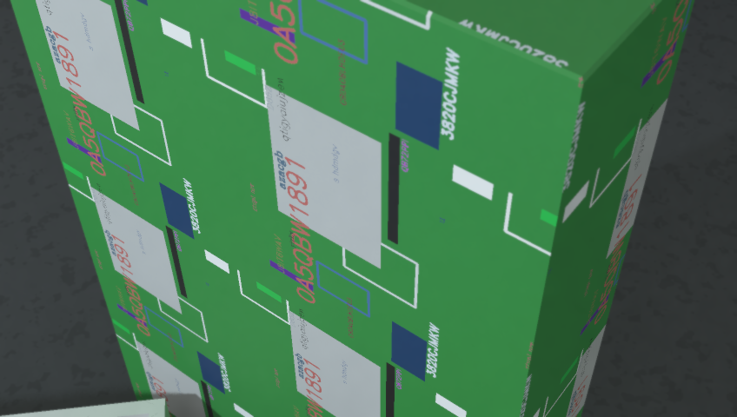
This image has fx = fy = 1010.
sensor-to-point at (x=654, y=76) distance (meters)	0.221
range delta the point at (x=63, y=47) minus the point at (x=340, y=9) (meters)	0.087
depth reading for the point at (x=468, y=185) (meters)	0.219
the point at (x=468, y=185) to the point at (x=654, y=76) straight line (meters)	0.047
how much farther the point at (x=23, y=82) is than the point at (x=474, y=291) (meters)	0.408
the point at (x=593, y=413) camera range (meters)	0.479
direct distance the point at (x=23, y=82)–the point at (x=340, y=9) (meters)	0.492
